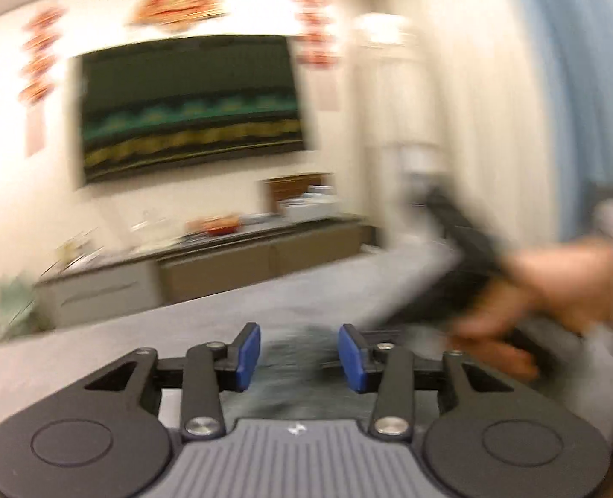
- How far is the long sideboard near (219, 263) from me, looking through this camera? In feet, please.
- 4.7 feet
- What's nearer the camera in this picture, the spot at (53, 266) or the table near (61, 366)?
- the table near (61, 366)
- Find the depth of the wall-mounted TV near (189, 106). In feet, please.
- 5.0 feet
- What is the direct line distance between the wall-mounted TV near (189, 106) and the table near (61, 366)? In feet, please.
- 5.0 feet
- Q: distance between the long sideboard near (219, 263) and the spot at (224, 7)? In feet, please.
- 5.2 feet
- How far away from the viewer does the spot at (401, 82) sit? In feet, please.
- 5.4 feet
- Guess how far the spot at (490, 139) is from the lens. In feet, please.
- 5.1 feet
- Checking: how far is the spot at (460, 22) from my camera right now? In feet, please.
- 4.6 feet
